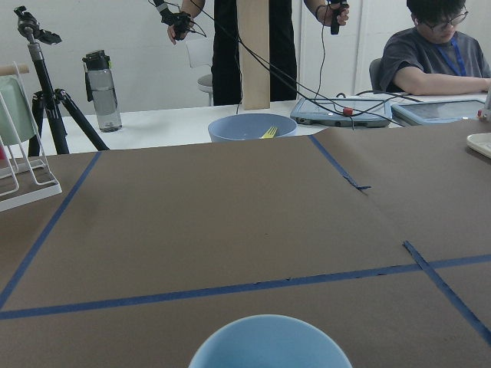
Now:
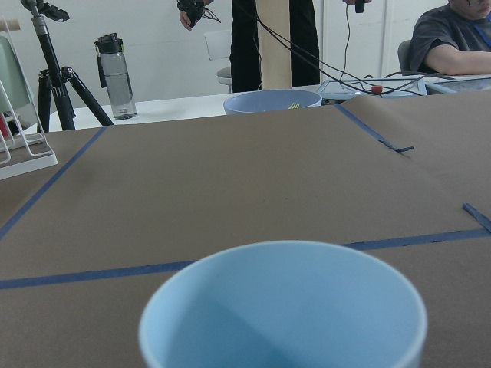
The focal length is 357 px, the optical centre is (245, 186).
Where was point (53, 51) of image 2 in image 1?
[47, 75]
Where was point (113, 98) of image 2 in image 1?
[99, 111]
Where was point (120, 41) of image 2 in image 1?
[108, 58]
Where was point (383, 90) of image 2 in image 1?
[353, 112]
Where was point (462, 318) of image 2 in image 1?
[391, 338]
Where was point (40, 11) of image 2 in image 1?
[35, 38]
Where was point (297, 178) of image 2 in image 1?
[274, 213]
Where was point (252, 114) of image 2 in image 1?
[235, 142]
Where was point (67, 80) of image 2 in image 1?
[60, 102]
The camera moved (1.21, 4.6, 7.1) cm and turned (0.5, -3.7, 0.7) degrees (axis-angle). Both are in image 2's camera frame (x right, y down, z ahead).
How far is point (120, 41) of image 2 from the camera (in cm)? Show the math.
In image 1: (108, 58)
Lens distortion: small
Without the rotation = (108, 58) rotated by (-0.5, 3.7, -0.7) degrees = (133, 66)
Shift in y = 66 - 41 = 25 px
Pixels from centre = 66 - 186 = -120 px
Depth = (focal length · move down - pixels from centre · move ahead) / shift = (357 · 4.6 - (-120) · 7.1) / 25 = (1642.2 - (-852)) / 25 = 2494.2 / 25 = 99.8 cm
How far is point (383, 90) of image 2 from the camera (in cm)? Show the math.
In image 1: (353, 112)
Lens distortion: small
Without the rotation = (353, 112) rotated by (-0.5, 3.7, -0.7) degrees = (378, 112)
Shift in y = 112 - 90 = 22 px
Pixels from centre = 112 - 186 = -74 px
Depth = (focal length · move down - pixels from centre · move ahead) / shift = (357 · 4.6 - (-74) · 7.1) / 22 = (1642.2 - (-525.4)) / 22 = 2167.6 / 22 = 98.5 cm
